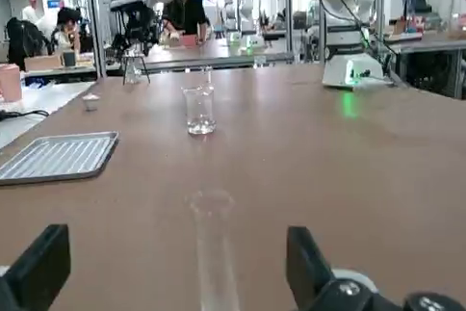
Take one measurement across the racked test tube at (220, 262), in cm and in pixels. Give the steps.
Real size ≈ 3.8 cm
Endpoints: (198, 264), (233, 261)
Apparent size = √((233 − 198)² + (264 − 261)²) = 35 px
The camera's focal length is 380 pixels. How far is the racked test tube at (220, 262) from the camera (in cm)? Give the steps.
Depth = focal length × real size ÷ apparent size = 380 × 3.8 ÷ 35 = 41.3 cm
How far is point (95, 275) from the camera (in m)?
0.39
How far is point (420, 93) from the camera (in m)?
1.09
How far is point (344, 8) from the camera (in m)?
1.22
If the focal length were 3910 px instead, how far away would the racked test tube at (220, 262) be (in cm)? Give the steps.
Depth = focal length × real size ÷ apparent size = 3910 × 3.8 ÷ 35 = 424.5 cm
